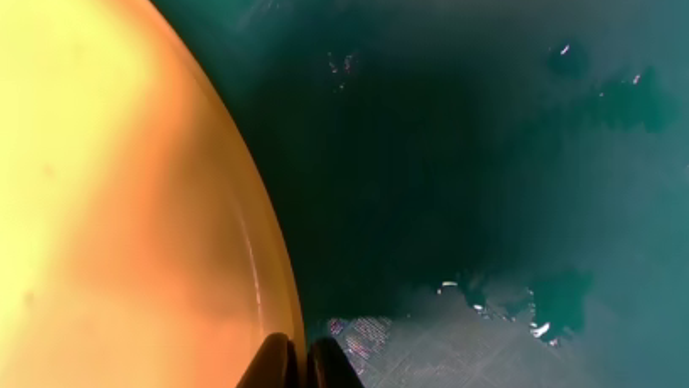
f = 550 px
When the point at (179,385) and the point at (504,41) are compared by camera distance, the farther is the point at (179,385).
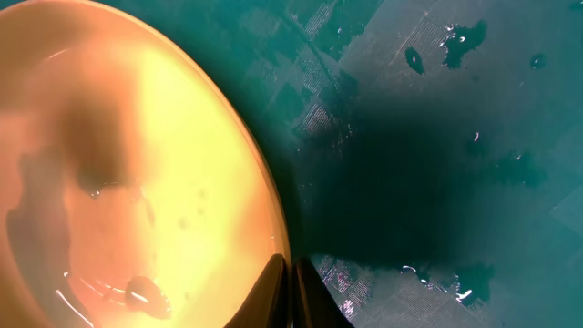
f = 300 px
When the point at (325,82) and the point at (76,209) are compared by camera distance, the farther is the point at (76,209).
